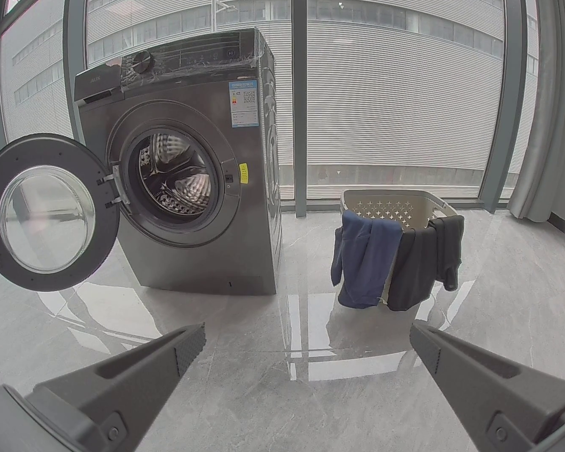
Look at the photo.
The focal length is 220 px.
The actual distance between the point at (109, 159) and the point at (139, 314) is close to 566 millimeters.
Along the optical axis, the point at (440, 146) is offset behind the point at (139, 314) by 473 millimeters.
The point at (118, 248) sits 1134 millimeters from the camera.
